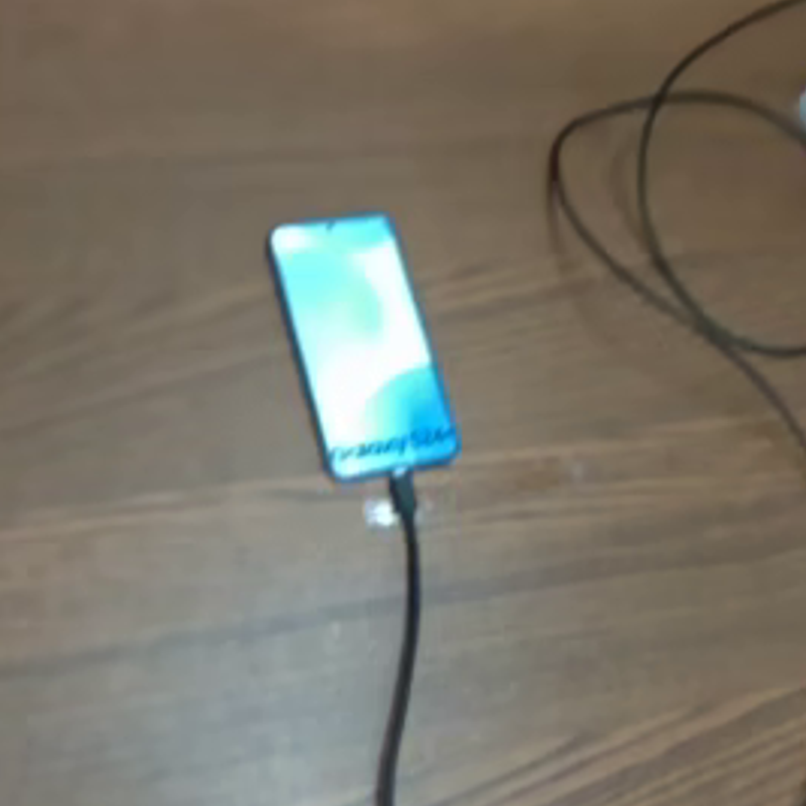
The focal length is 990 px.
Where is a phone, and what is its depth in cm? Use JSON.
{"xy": [384, 418], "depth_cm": 54.1}
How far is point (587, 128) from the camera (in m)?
0.656
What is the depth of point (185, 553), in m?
0.500
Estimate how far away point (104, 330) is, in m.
0.529
